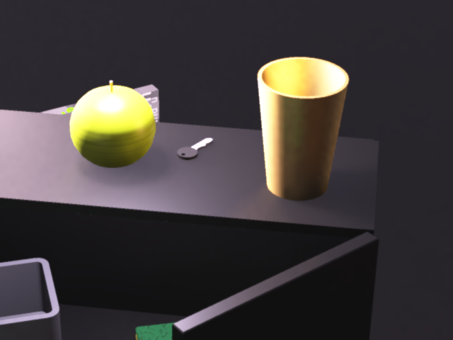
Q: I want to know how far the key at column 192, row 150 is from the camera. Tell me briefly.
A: That's 1.10 m.
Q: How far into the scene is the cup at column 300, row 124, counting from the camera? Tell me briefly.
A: Roughly 0.99 m.
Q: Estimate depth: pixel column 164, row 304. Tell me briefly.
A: Depth: 1.26 m.
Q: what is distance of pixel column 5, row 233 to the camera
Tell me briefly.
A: 1.24 m or so.
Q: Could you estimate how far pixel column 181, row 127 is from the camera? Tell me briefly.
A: Approximately 1.15 m.
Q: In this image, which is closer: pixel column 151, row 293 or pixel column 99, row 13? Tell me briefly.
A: Pixel column 151, row 293 is nearer.
